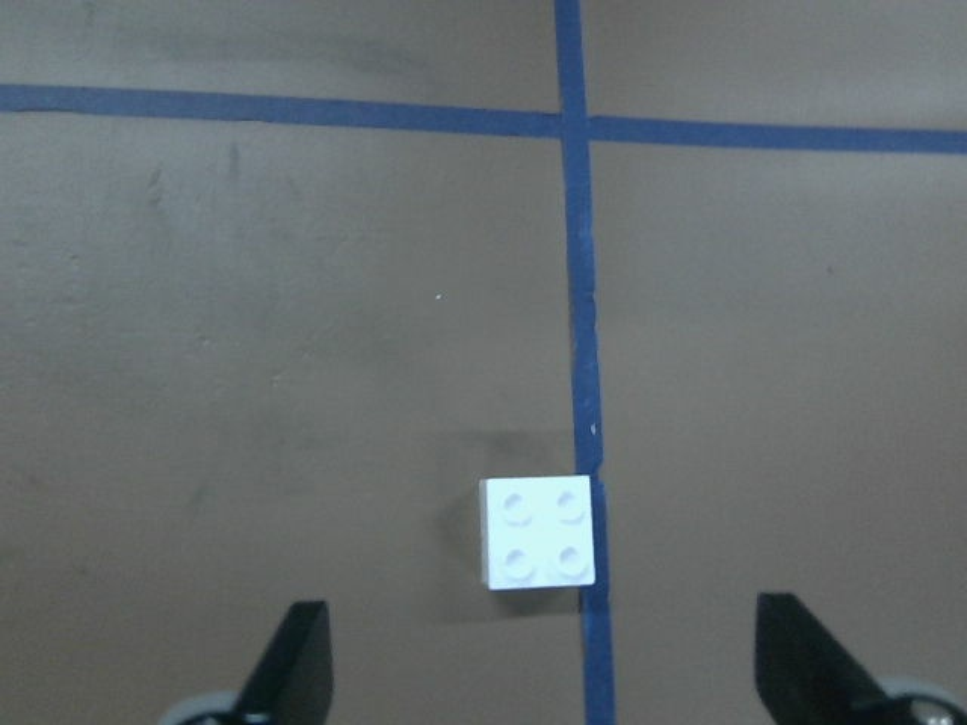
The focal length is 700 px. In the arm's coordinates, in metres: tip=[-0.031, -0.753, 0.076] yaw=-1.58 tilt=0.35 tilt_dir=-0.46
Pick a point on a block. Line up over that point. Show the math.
Block: pixel (535, 520)
Where the gripper would land: (502, 591)
Gap right in the image ≈ 0.011 m
Gap up in the image ≈ 0.020 m
Image right, in the arm's axes = (cos(yaw), sin(yaw)) = (cos(-1.58), sin(-1.58)) = (-0.009, -1.000)
Image up, in the arm's axes = (-sin(yaw), cos(yaw)) = (1.000, -0.009)
Move = gap right × image right + gap up × image up = 0.011 × (-0.009, -1.000) + 0.020 × (1.000, -0.009) = (0.020, -0.011) m
Target = tip + move = (-0.031, -0.753) + (0.020, -0.011) = (-0.011, -0.764) m
Length of the move = √(0.020² + (-0.011)²) = 0.023 m
Lined up to begin with (within 0.02 m)? 0.023 ≥ 0.02, so no
